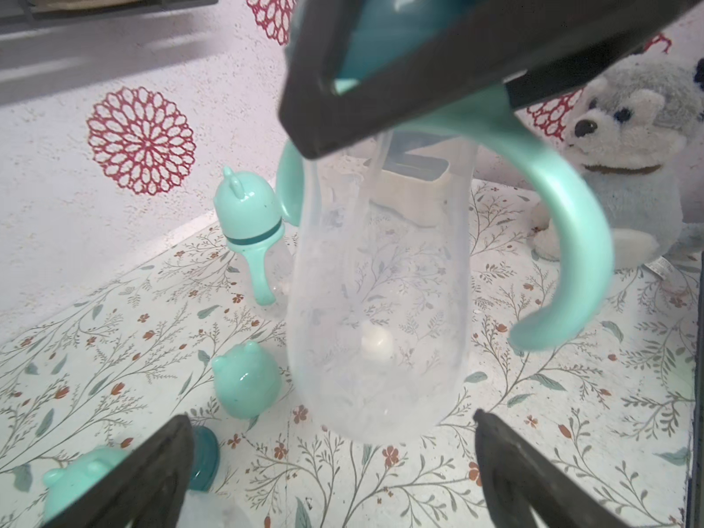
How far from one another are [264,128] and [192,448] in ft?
2.217

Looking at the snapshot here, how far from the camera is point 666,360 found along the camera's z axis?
0.314 meters

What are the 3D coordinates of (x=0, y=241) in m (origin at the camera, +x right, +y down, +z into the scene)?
(-0.509, -0.030, 0.407)

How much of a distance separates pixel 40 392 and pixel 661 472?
2.145 feet

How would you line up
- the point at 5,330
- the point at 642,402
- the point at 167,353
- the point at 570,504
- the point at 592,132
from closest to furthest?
the point at 570,504, the point at 642,402, the point at 592,132, the point at 167,353, the point at 5,330

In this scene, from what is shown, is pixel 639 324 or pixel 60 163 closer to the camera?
pixel 639 324

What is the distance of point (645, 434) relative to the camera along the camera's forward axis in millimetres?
269

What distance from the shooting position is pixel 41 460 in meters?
0.301

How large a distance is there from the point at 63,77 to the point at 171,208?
22.8 cm

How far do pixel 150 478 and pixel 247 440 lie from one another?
25.9 cm

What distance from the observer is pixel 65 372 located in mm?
379

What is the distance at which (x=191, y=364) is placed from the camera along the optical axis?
0.368m

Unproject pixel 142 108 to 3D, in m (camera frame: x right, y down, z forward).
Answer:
(-0.351, -0.243, 0.479)

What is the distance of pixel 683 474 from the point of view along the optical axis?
24.7 cm

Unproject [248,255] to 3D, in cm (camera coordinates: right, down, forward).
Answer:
(-11.7, -0.9, 32.8)

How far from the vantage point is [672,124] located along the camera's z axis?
306mm

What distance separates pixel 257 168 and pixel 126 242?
29.6cm

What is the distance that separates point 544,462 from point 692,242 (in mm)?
518

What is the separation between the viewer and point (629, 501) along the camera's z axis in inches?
9.36

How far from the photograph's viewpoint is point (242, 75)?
58.6cm

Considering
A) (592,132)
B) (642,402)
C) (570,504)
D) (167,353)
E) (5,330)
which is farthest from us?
(5,330)

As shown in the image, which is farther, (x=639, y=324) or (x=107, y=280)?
(x=107, y=280)

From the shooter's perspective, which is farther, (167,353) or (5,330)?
(5,330)
